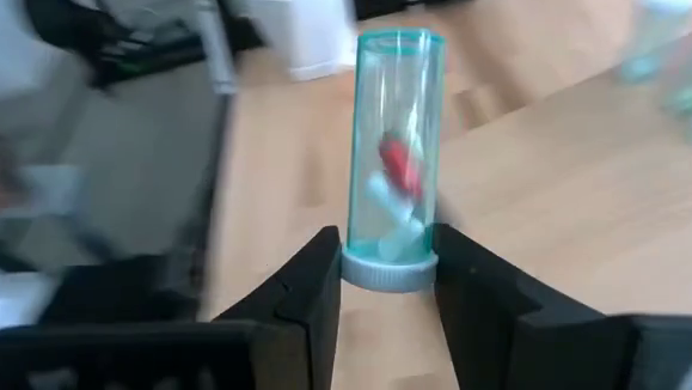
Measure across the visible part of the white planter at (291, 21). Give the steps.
Real size ≈ 13.6 cm
Opposite edges: (255, 25), (350, 15)
Size in the image = sqrt((350 - 255)^2 + (25 - 15)^2) = 96 px
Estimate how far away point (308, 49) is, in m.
0.54
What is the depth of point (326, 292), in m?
0.07
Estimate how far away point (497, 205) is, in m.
0.24
